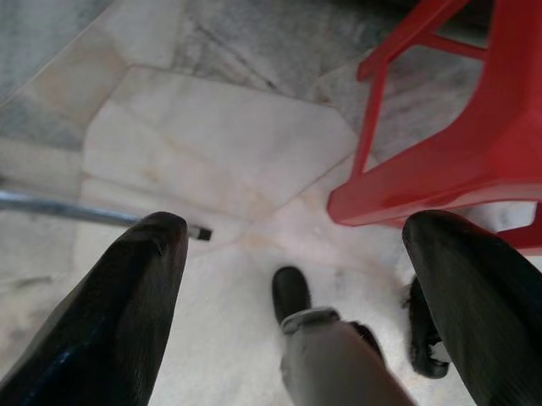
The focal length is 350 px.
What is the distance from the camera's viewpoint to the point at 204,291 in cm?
63.6

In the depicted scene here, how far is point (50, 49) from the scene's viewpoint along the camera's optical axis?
65.9 cm

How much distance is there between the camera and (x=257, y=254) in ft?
2.117

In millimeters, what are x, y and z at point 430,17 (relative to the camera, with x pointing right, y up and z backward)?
(206, 245, -457)

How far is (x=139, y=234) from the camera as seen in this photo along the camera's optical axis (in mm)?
80

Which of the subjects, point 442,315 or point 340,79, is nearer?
point 442,315

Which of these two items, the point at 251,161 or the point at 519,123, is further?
the point at 251,161

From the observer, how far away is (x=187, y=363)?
2.050ft

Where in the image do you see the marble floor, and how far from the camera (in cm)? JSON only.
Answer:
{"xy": [212, 145], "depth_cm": 65.5}

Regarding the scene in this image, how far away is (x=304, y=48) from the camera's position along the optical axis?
0.673 m

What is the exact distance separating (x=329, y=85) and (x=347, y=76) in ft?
0.135

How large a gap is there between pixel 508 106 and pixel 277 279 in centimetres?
45.8

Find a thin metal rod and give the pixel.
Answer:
(68, 208)

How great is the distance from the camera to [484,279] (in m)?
0.067

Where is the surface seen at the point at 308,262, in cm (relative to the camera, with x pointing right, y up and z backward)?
(6.3, -11.4, -64.9)

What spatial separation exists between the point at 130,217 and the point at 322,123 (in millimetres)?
384

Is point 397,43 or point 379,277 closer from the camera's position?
point 397,43

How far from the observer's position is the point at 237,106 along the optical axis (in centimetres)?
66.2

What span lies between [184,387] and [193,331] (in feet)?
0.333
